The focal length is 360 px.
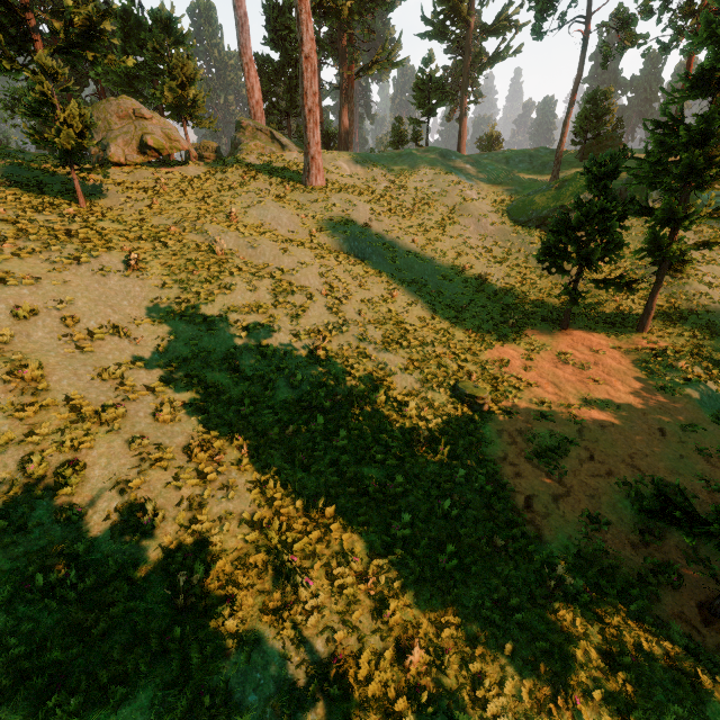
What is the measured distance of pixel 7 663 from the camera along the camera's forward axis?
17.5 ft

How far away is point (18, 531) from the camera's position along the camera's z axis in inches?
269

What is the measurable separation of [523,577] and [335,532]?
182 inches

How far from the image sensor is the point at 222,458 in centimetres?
1005

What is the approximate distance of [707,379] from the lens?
15.5m

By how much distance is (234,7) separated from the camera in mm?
34344

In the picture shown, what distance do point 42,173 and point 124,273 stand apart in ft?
41.0

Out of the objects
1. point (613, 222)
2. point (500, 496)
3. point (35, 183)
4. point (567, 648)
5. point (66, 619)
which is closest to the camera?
point (66, 619)

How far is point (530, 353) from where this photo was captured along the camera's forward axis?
18438mm

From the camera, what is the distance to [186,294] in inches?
574

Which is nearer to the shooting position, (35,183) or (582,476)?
(582,476)

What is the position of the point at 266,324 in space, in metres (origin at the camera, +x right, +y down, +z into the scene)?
(-3.80, -1.43, 14.57)

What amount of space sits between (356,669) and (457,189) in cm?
3358

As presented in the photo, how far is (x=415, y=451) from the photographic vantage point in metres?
11.9

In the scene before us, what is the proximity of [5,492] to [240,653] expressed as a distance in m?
5.78

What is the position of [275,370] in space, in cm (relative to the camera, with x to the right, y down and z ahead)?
(-311, 39, 1320)

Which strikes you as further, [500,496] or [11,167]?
[11,167]

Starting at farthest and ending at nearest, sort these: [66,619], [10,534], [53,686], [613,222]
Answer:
[613,222] > [10,534] > [66,619] > [53,686]

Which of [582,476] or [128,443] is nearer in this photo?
[128,443]

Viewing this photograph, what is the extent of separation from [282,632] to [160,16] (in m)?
43.5

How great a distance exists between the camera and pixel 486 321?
68.2ft

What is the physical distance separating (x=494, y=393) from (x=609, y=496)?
18.5ft

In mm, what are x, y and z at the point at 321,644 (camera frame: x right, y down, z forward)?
(-721, 5280, 6691)
